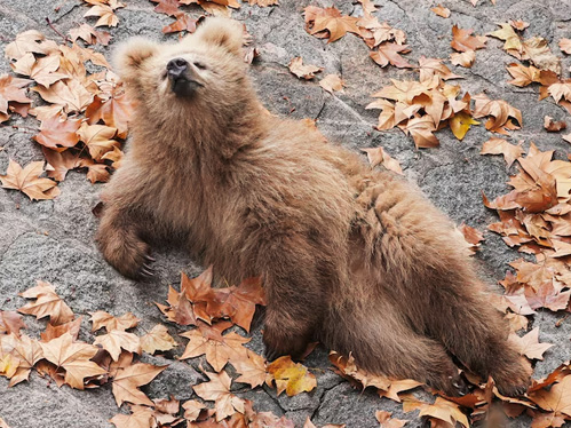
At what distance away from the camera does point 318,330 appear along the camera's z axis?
494 centimetres

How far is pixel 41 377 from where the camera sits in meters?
4.24

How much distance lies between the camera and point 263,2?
283 inches

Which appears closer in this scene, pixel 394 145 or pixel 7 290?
pixel 7 290

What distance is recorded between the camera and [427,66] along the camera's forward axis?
6.90 metres

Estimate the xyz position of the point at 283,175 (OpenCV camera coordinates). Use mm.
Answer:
(-14, -230, 4918)

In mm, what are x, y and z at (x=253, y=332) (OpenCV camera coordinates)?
(-194, 715, 4953)

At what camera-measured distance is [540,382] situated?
15.8 feet

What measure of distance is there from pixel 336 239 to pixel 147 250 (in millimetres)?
1201

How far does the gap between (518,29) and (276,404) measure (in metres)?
4.45

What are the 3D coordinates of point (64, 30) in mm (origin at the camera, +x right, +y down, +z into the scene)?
(-1763, -1466, 6549)

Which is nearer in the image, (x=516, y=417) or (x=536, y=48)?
(x=516, y=417)

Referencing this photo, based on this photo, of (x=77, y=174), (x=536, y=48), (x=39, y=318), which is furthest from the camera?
(x=536, y=48)

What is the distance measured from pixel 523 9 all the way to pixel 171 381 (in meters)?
5.02

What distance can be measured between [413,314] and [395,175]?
1.36 metres

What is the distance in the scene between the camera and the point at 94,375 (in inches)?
170

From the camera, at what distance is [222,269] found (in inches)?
202

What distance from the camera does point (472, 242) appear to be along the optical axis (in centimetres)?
571

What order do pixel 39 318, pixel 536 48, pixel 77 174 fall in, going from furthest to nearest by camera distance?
pixel 536 48 > pixel 77 174 > pixel 39 318

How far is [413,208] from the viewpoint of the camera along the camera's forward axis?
5140 mm

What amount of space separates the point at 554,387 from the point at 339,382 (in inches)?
50.5

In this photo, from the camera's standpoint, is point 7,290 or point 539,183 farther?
point 539,183

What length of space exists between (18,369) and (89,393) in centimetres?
38
